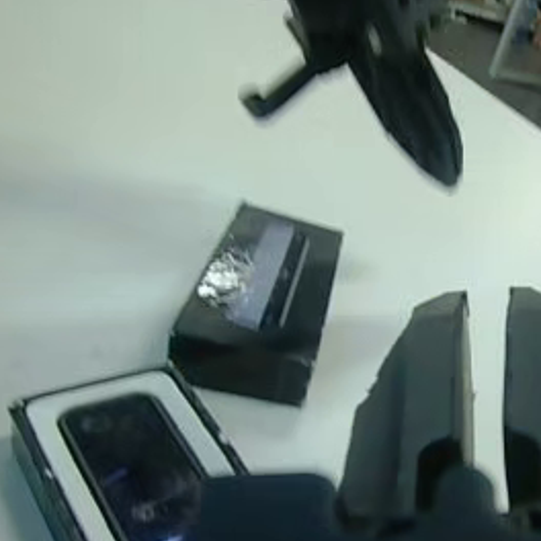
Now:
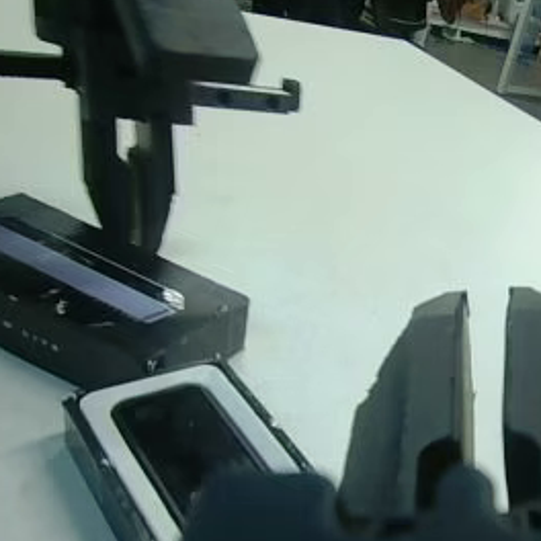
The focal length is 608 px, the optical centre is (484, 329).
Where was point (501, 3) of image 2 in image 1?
out of view
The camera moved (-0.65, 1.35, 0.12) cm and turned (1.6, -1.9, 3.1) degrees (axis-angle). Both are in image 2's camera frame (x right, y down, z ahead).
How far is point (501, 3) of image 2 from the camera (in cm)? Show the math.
Match in image 1: out of view, so can't triangulate
Estimated depth ≈ 421.0 cm
